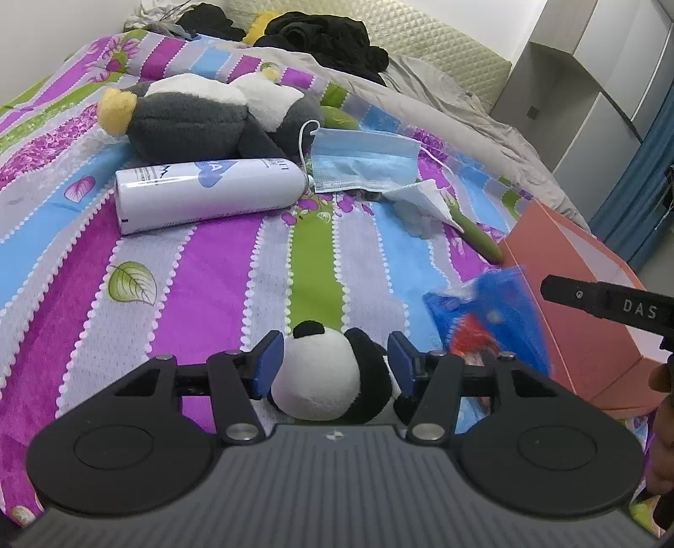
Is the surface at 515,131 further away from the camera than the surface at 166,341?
yep

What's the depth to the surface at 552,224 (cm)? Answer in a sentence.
The depth is 35.7 cm.

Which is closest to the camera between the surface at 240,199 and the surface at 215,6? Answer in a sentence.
The surface at 240,199 is nearer the lens.

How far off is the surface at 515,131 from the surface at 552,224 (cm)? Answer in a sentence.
It's about 113.3 cm.

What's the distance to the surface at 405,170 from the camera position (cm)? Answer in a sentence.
That's 46.0 cm.

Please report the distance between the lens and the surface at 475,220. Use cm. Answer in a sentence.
The camera is 54.5 cm from the surface at 475,220.

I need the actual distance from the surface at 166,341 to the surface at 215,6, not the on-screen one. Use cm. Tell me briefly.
About 190.5 cm, straight-line.

